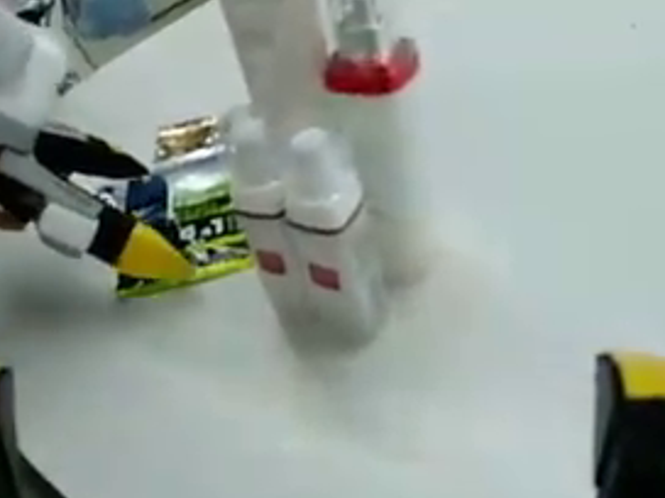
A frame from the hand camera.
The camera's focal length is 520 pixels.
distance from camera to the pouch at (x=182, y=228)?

Roughly 0.356m from the viewpoint.

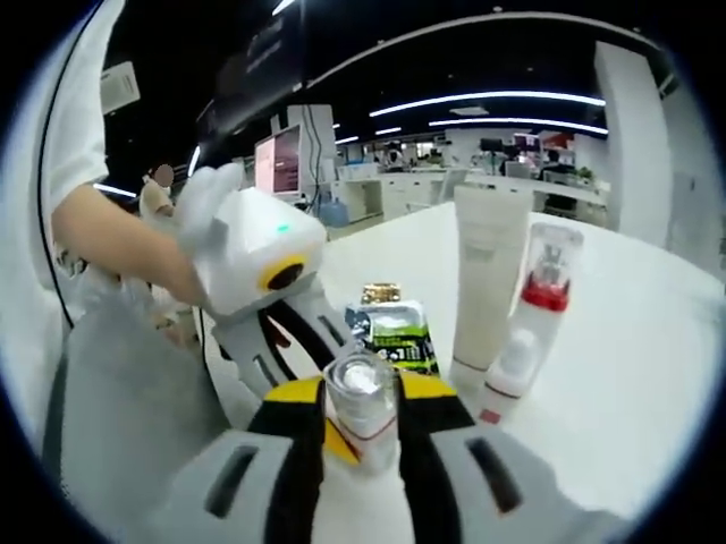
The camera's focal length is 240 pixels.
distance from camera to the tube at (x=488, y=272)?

Roughly 0.155m from the viewpoint.

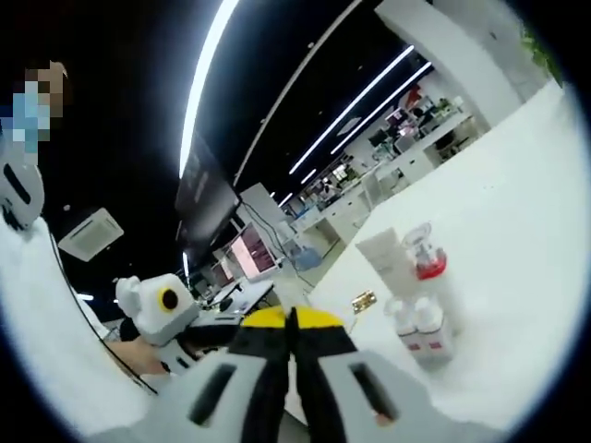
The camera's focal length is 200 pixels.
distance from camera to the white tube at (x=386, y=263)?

Roughly 0.211m from the viewpoint.

